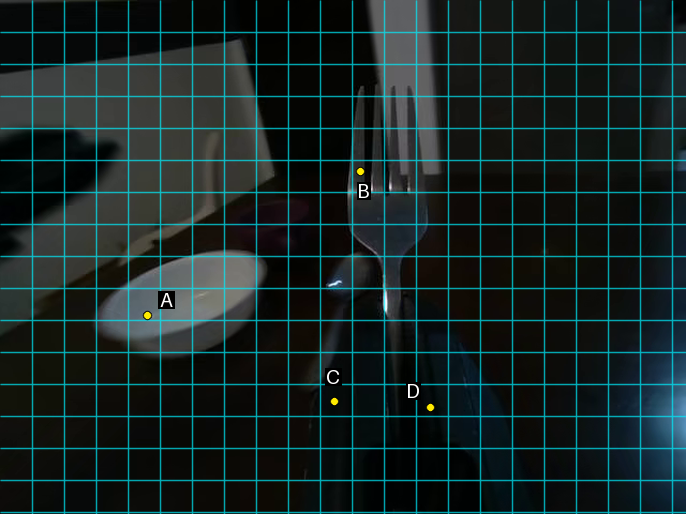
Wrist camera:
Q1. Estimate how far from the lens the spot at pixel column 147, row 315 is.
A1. 43.9 centimetres.

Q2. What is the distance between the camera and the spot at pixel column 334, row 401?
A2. 7.1 centimetres.

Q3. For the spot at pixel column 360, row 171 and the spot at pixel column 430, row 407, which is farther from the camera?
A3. The spot at pixel column 360, row 171.

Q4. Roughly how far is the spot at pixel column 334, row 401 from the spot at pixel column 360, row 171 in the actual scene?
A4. 8.0 centimetres.

